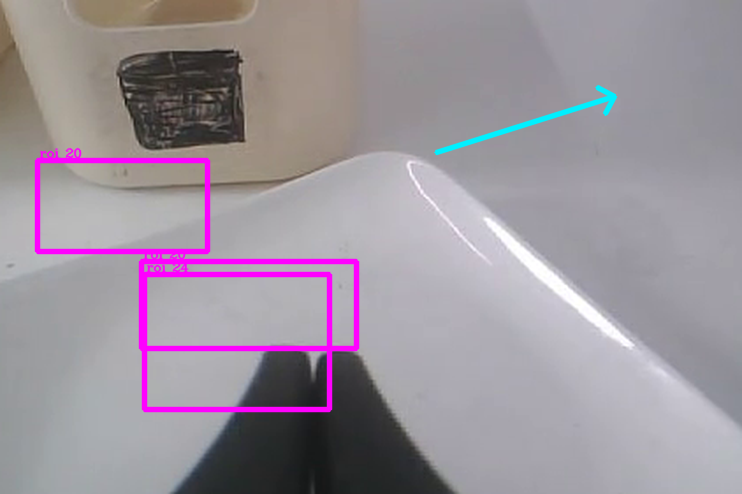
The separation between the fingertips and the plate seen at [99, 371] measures 229 mm.
